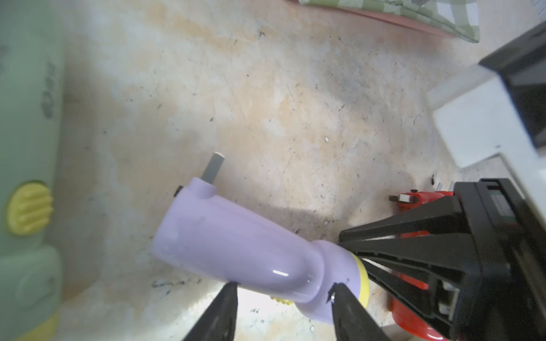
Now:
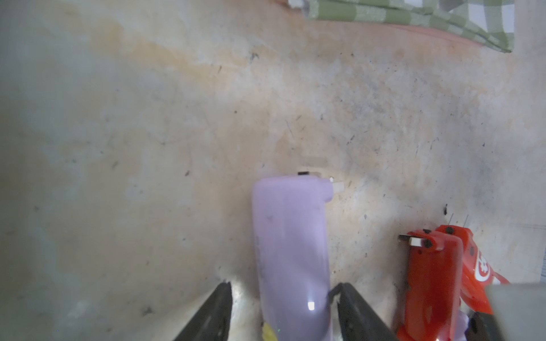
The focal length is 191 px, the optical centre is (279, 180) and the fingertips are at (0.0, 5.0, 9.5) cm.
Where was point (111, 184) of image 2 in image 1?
[156, 121]
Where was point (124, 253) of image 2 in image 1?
[164, 176]
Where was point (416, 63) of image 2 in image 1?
[395, 49]
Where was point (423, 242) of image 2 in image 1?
[411, 198]
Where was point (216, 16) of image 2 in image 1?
[232, 3]
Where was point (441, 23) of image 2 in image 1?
[410, 12]
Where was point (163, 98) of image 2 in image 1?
[194, 60]
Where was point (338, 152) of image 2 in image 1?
[331, 116]
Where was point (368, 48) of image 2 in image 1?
[352, 34]
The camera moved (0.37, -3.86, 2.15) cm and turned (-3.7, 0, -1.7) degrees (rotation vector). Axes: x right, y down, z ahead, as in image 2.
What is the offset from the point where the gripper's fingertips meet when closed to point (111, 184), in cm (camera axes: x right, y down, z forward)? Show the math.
Same point in image 1: (156, 121)
Lens distortion: small
With the camera's turn undone = (156, 121) rotated by (3.7, 0, 1.7) degrees = (155, 103)
Disparity in y = 103 - 184 = -81 px
Pixels from centre = 103 - 180 = -77 px
Depth = (focal length · move down - pixels from centre · move ahead) / disparity = (191 · (-3.86) - (-77) · 2.15) / (-81) = (-737.26 - (-165.55)) / (-81) = -571.71 / (-81) = 7.1 cm
Right of the camera = (x - centre x) · depth / focal length = (111 - 279) · 7.1 / 191 = -6.2 cm
Down from the camera = (y - centre y) · depth / focal length = (184 - 180) · 7.1 / 191 = 0.1 cm
Offset = (right, down, depth) - fingertips = (-6.2, 0.1, 7.1) - (0.0, 5.0, 9.5) = (-6.2, -4.9, -2.4) cm
Would the fingertips close on that exact spot? no
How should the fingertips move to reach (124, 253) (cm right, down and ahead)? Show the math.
Same point in image 1: (164, 176)
Lens distortion: small
With the camera's turn undone = (164, 176) rotated by (3.7, 0, 1.7) degrees = (164, 160)
Disparity in y = 160 - 253 = -93 px
Pixels from centre = 160 - 180 = -20 px
Depth = (focal length · move down - pixels from centre · move ahead) / disparity = (191 · (-3.86) - (-20) · 2.15) / (-93) = (-737.26 - (-43)) / (-93) = -694.26 / (-93) = 7.5 cm
Right of the camera ≈ -6.1 cm
Down from the camera ≈ 2.7 cm
Offset = (right, down, depth) - fingertips = (-6.1, 2.7, 7.5) - (0.0, 5.0, 9.5) = (-6.1, -2.3, -2.0) cm
Would the fingertips close on that exact spot? no
